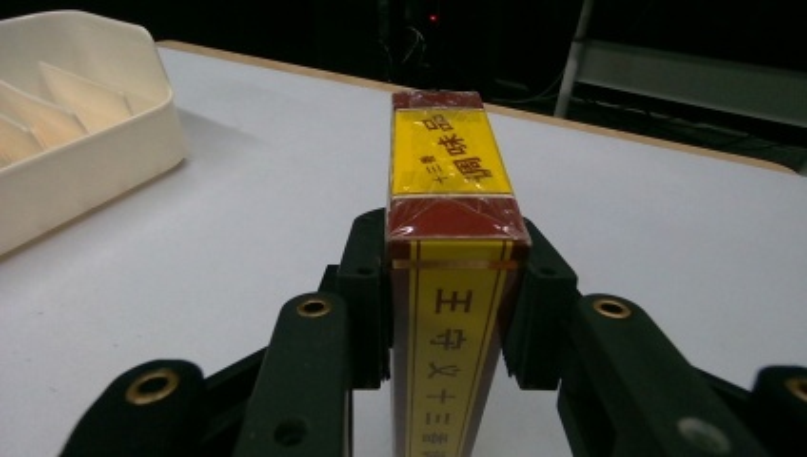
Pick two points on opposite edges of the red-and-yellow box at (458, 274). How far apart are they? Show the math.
Actual span ≈ 2.3 cm
Edges: (391, 274), (520, 274)
Apparent span = 520 - 391 = 129 px
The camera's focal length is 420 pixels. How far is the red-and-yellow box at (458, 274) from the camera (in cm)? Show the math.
Distance = focal length × actual span / apparent span = 420 × 2.3 / 129 = 7.5 cm
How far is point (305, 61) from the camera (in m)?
1.48
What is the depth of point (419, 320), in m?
0.08
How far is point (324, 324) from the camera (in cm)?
6.7
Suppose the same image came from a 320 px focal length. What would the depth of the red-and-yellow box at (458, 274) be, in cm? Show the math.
Distance = focal length × actual span / apparent span = 320 × 2.3 / 129 = 5.7 cm
